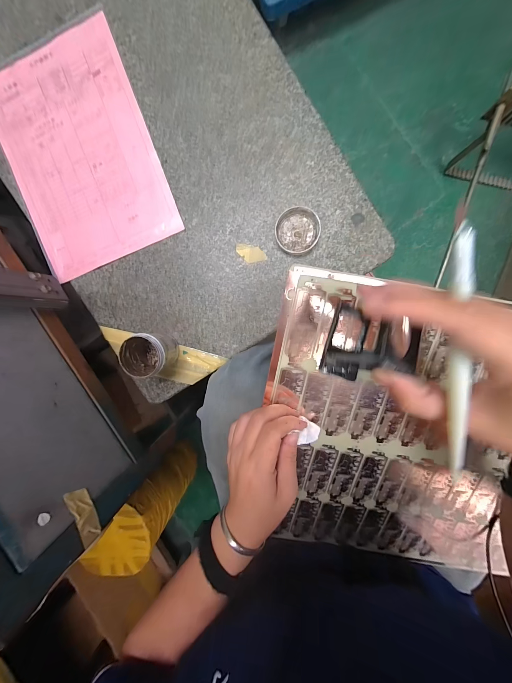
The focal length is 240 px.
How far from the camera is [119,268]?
0.357 meters

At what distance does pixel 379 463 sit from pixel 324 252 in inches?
10.72

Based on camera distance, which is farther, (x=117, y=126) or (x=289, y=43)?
(x=289, y=43)

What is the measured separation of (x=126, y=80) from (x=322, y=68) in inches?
28.19

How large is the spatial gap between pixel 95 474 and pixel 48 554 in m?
0.072

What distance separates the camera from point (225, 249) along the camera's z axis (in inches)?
13.33

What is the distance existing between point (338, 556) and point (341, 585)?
30mm

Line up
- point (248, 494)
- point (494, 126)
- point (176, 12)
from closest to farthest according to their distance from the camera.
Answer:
1. point (248, 494)
2. point (176, 12)
3. point (494, 126)

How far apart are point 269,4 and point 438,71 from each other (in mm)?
528

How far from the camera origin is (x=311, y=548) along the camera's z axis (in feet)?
1.136

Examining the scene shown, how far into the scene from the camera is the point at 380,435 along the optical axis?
0.279 meters

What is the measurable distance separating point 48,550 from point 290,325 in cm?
27.1

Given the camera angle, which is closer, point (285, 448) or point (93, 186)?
point (285, 448)

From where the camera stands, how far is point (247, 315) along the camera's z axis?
345 mm

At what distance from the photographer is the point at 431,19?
2.450 feet

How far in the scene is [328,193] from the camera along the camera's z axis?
316 millimetres

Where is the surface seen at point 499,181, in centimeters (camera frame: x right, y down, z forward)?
(74.9, -49.2, 74.7)

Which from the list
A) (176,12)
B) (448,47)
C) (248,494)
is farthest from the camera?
(448,47)

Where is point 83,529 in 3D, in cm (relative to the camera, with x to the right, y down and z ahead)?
(-15.4, 16.8, 21.7)

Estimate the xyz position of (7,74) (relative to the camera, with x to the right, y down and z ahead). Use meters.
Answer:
(-0.348, -0.374, 0.341)

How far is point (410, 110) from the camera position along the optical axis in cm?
73.7

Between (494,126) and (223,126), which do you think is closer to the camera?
(223,126)

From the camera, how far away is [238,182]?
1.074ft
